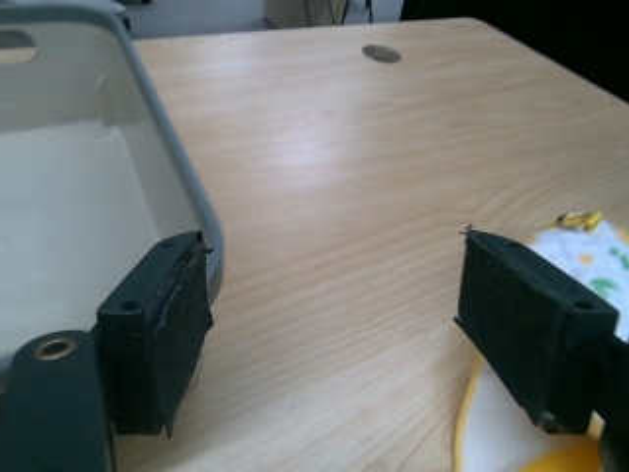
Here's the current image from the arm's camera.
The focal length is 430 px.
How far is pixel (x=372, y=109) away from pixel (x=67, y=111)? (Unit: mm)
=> 274 mm.
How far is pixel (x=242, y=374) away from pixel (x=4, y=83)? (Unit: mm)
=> 269 mm.
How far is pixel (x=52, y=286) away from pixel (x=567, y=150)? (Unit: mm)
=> 461 mm.
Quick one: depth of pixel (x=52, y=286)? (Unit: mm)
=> 232 mm.
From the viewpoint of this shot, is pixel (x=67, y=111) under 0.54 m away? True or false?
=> True.
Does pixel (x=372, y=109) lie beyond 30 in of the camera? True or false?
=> False.
